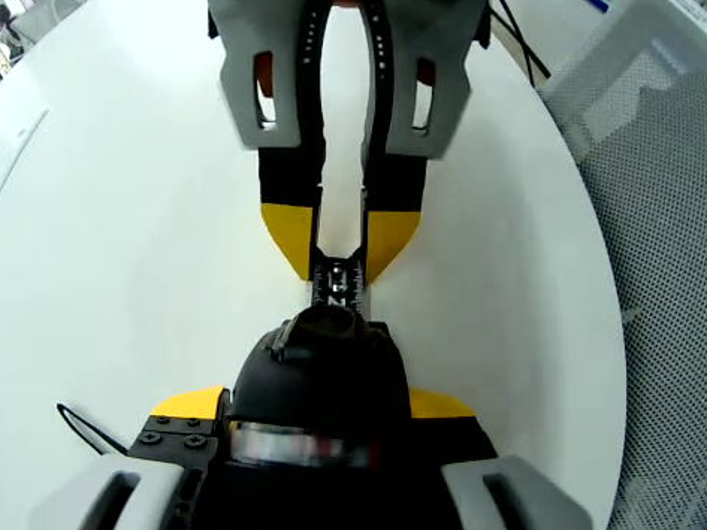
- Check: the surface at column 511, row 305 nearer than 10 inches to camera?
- Yes.
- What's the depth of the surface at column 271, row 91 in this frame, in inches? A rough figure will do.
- Around 4 inches.
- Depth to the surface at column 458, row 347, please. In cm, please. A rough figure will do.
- Around 14 centimetres.
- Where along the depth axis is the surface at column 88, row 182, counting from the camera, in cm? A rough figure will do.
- Around 17 centimetres.
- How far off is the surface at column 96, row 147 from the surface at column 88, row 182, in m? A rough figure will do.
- Around 0.04 metres.
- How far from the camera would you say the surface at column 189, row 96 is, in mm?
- Around 210 millimetres.
